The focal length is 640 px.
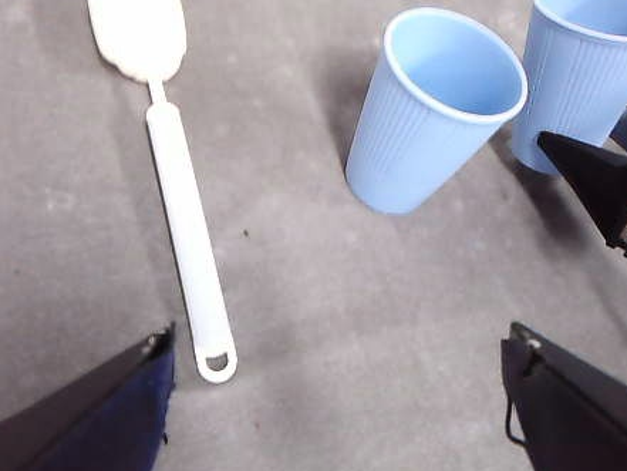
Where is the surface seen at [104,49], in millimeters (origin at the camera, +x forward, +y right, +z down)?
(396, -126, -113)

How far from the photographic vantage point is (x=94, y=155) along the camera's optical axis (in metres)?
0.37

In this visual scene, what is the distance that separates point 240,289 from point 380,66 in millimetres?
141

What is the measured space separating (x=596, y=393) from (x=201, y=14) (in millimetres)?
428

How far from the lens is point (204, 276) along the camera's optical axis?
332 millimetres

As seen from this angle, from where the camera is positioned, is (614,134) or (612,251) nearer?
(614,134)

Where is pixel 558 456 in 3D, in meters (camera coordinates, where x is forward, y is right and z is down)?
(0.108, 0.041, 0.037)

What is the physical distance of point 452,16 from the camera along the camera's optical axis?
36.1cm

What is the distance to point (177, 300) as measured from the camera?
33.9cm

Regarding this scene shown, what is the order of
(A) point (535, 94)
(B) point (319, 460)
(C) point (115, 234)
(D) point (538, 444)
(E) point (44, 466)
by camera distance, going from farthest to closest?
(A) point (535, 94) > (C) point (115, 234) > (B) point (319, 460) > (D) point (538, 444) > (E) point (44, 466)

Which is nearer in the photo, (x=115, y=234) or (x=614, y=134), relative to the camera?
(x=115, y=234)

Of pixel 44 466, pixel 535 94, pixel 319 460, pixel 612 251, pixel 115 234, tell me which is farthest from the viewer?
pixel 612 251

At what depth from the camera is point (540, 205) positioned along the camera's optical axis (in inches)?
17.90

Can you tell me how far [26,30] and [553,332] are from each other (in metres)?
0.38

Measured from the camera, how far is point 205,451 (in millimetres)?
302

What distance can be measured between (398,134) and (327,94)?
0.13m

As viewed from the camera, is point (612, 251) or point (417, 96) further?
point (612, 251)

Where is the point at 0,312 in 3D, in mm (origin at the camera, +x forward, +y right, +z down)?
(311, -146, 36)

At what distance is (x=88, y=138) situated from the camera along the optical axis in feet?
1.25

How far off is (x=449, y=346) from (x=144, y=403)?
0.912 feet

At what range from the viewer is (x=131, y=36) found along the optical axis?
1.260 ft

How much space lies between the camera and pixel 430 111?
0.32 metres

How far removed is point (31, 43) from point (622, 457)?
0.41 m
